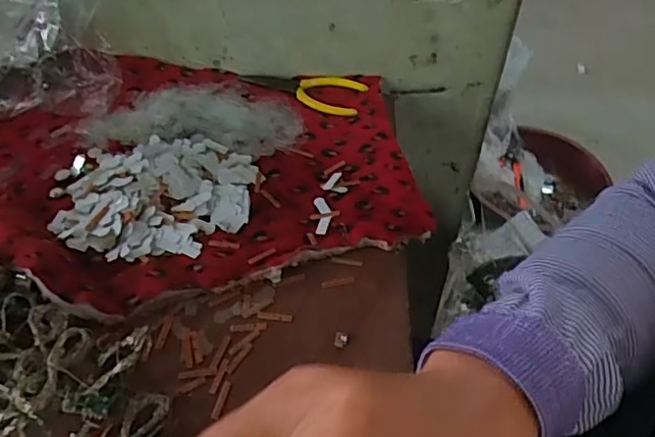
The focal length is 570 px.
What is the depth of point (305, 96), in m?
0.539
